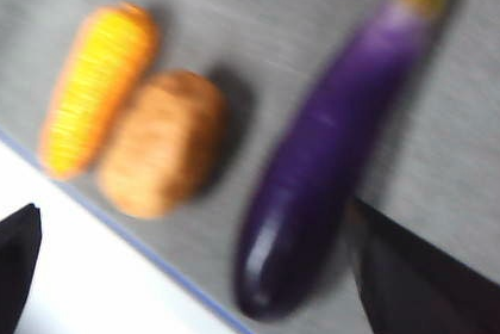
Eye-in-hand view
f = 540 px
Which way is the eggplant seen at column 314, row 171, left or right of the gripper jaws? Right.
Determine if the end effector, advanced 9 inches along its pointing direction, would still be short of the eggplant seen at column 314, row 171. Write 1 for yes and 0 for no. 0
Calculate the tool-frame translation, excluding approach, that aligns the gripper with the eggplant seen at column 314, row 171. Right 2.2 inches, down 2.2 inches.
